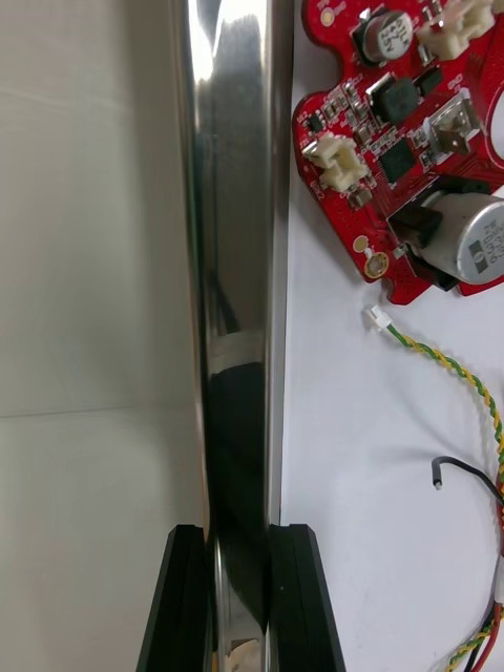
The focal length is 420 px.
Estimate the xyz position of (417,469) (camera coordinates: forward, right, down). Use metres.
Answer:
(0.143, 0.061, 0.047)

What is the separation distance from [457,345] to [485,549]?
0.329 ft

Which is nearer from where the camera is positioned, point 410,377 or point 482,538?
point 410,377

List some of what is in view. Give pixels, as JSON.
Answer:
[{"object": "tray", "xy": [233, 211]}]

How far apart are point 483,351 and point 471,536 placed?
0.275 ft

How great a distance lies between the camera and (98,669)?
15.1cm

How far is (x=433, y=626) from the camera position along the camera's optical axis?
183 millimetres

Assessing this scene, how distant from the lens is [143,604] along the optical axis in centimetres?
14.2

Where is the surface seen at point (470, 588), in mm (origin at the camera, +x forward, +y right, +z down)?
(177, 98, 109)

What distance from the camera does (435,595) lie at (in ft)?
0.572

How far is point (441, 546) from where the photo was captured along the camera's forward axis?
0.162 metres

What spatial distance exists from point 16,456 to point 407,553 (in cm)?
14.5

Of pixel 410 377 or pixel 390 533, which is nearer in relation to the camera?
pixel 410 377

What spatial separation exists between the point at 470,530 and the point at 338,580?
5.6 cm

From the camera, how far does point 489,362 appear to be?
13.1 cm

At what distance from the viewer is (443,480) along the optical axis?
0.485 ft

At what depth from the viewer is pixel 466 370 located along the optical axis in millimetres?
131

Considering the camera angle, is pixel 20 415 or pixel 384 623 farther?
pixel 384 623
